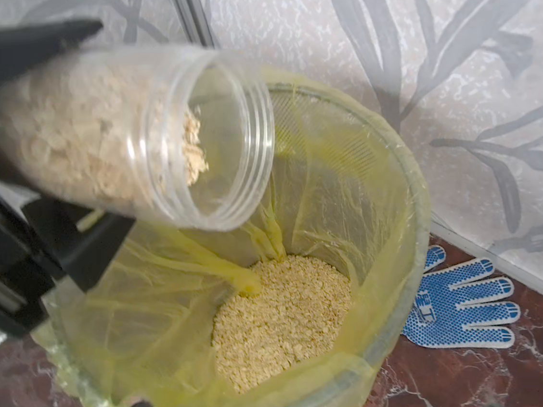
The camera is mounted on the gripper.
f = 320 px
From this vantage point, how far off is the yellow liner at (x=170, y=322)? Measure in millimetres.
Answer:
About 326 millimetres.
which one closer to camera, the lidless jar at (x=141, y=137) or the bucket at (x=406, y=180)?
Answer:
The lidless jar.
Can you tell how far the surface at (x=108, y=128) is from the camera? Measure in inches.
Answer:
I'd estimate 4.8 inches.
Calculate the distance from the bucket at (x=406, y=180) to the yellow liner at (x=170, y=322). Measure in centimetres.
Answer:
It's about 25.3 centimetres.
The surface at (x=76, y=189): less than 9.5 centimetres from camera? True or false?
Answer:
False.
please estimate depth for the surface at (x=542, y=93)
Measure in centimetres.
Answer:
Roughly 30.8 centimetres.
